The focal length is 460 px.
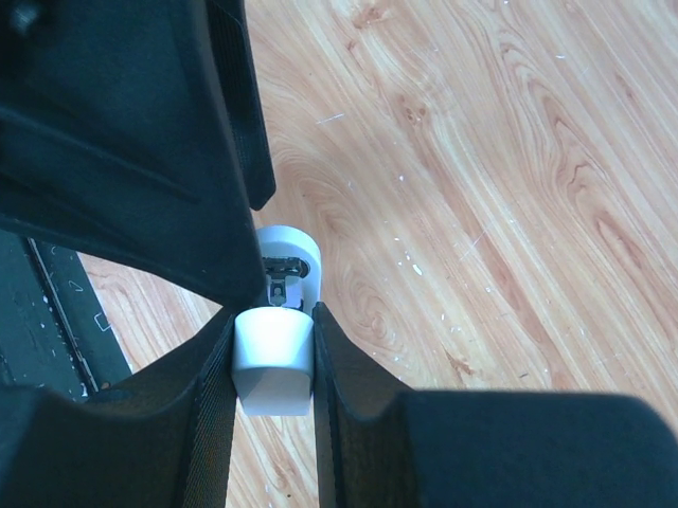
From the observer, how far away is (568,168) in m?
0.371

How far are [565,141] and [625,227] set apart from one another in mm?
80

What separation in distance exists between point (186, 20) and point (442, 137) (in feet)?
1.004

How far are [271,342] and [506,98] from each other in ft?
1.105

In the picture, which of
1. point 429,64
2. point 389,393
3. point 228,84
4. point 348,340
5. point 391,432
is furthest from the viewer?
point 429,64

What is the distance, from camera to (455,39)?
0.379m

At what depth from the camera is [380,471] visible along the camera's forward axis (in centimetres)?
4.6

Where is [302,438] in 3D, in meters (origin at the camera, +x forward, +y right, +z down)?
(0.306, -0.025, 0.125)

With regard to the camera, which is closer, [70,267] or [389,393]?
[389,393]

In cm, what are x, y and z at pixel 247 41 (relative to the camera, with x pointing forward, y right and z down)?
(14.7, -3.0, -7.0)

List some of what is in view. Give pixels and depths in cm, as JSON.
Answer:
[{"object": "stapler", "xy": [272, 358], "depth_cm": 10.9}, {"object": "metal inner channel", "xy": [281, 277], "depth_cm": 13.5}]

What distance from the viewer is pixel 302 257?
14.0cm

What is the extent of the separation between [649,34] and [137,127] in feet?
1.518

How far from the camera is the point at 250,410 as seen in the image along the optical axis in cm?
12.3

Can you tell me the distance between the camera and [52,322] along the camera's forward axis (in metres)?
0.296

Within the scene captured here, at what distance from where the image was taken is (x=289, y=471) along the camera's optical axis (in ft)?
0.988

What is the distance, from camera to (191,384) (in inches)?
3.08

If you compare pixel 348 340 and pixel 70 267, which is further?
pixel 70 267
